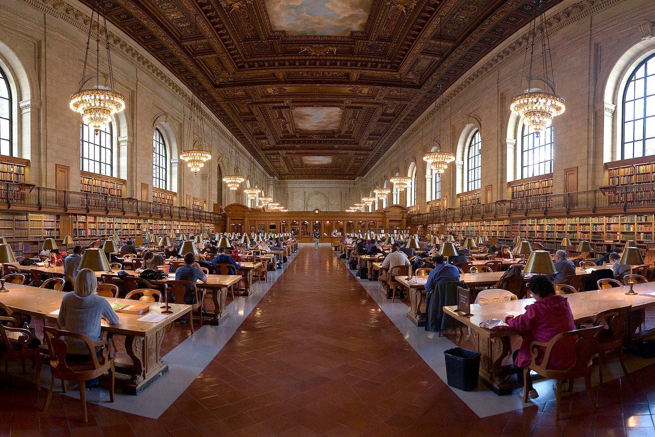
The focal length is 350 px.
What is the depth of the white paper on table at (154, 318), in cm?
351.6
